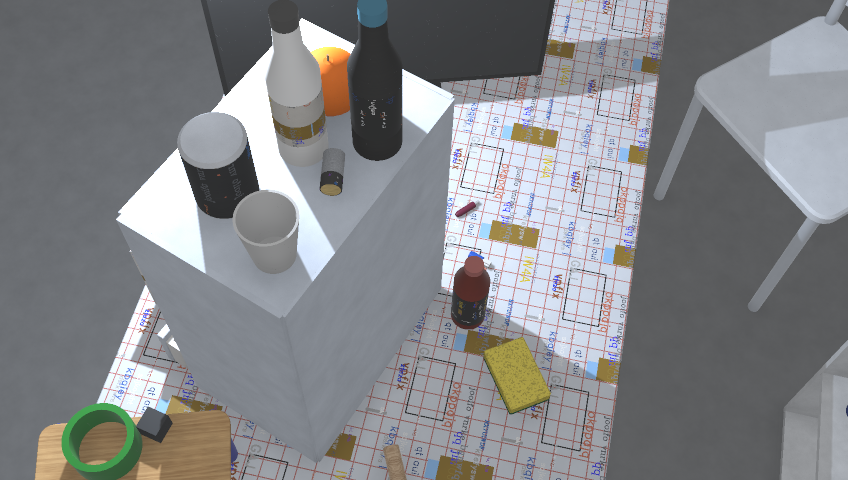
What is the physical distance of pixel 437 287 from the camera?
163.8 cm

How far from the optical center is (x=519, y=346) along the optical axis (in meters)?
1.588

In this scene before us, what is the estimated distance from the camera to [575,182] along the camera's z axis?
5.834ft

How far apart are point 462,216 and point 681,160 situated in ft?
3.753

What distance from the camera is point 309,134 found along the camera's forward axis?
3.661ft

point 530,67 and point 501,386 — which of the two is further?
point 530,67

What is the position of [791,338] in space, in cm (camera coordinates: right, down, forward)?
(89.8, 24.1, 241.9)

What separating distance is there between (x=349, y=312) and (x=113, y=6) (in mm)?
1999

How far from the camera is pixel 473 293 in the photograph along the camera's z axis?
1522 millimetres

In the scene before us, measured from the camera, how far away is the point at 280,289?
1.085m

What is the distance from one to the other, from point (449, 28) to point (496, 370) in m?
0.574

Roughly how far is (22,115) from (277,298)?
192.8cm

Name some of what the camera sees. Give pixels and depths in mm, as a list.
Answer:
- battery (332, 172): 1132 mm

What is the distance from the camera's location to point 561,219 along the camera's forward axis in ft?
5.705

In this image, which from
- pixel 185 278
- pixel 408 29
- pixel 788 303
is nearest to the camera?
pixel 185 278

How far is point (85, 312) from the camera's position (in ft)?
7.941

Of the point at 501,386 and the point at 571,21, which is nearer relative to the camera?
the point at 501,386

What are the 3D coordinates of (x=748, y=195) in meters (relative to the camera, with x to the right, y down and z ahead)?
(0.861, -0.118, 2.625)
